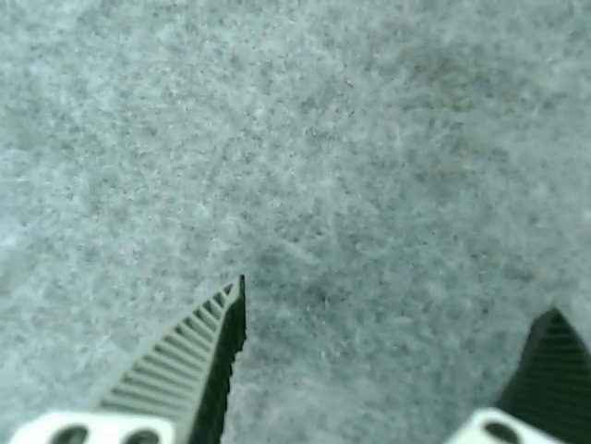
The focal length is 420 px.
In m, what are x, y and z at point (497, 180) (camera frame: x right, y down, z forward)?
(0.067, -0.014, 0.137)

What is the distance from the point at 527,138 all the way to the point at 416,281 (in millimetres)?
60

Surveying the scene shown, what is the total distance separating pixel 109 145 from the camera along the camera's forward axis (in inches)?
5.19

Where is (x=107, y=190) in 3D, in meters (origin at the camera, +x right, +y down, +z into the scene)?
(-0.058, -0.010, 0.131)

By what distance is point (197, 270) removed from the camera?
13.2 centimetres

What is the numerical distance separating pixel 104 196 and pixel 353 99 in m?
0.085

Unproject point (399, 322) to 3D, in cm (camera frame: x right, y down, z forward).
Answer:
(3.4, 3.2, 13.5)

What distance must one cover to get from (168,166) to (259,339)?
0.062 meters

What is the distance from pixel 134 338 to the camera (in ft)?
0.430

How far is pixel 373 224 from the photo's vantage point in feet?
0.443

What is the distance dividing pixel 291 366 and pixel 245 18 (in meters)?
0.112

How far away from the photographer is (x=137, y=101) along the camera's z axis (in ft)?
0.433

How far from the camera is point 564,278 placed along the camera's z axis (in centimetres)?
13.8

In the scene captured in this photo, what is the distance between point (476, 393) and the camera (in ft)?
0.446

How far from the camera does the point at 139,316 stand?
13.1cm

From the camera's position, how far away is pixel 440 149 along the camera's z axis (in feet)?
0.447

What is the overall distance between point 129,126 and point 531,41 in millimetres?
134
